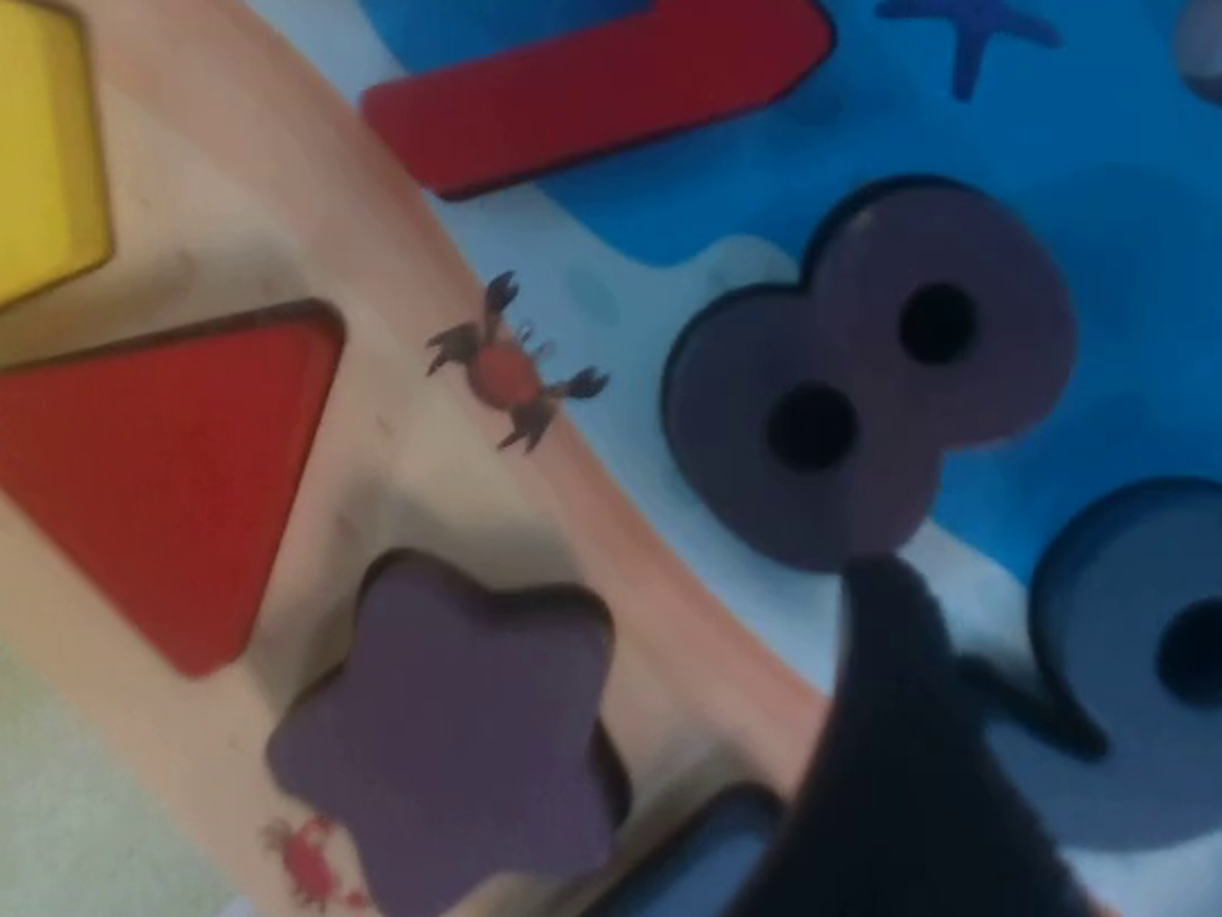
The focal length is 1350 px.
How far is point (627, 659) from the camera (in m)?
0.140
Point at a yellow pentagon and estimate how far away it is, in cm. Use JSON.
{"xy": [21, 142], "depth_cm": 13.4}
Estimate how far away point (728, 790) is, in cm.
14.0
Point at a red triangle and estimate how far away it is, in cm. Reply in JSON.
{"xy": [165, 466], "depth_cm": 13.6}
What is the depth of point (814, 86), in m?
0.136
